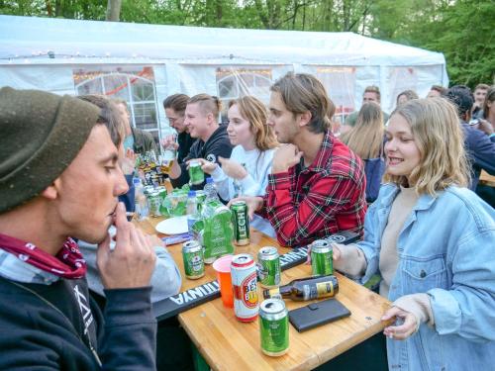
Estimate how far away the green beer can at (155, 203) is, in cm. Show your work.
Opposite edges: (153, 190), (156, 217)
Actual size ≈ 22.1 cm
Apparent size = sqrt((156 - 153)^2 + (217 - 190)^2) = 27 px
Focal length ≈ 340 px
Depth = focal length * actual size / apparent size = 340 * 22.1 / 27 = 278.3 cm
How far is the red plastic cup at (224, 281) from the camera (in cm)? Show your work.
Opposite edges: (226, 254), (227, 307)
Actual size ≈ 22.6 cm
Apparent size = sqrt((227 - 226)^2 + (307 - 254)^2) = 53 px
Depth = focal length * actual size / apparent size = 340 * 22.6 / 53 = 145.0 cm
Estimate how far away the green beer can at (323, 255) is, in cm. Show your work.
Opposite edges: (320, 239), (322, 276)
Actual size ≈ 17.3 cm
Apparent size = sqrt((322 - 320)^2 + (276 - 239)^2) = 37 px
Depth = focal length * actual size / apparent size = 340 * 17.3 / 37 = 159.0 cm
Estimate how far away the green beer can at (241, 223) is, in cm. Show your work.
Opposite edges: (237, 200), (244, 245)
Actual size ≈ 27.1 cm
Apparent size = sqrt((244 - 237)^2 + (245 - 200)^2) = 46 px
Depth = focal length * actual size / apparent size = 340 * 27.1 / 46 = 200.3 cm
